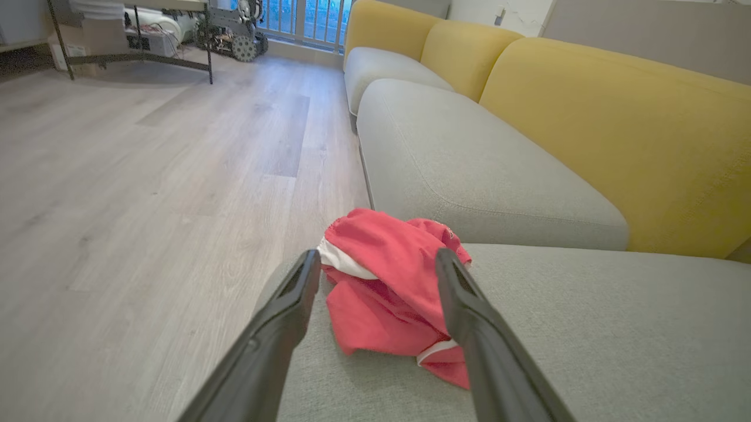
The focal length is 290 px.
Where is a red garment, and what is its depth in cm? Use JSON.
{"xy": [384, 309], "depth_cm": 24.8}
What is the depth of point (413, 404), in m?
0.232
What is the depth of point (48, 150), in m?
1.006
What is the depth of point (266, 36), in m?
3.059
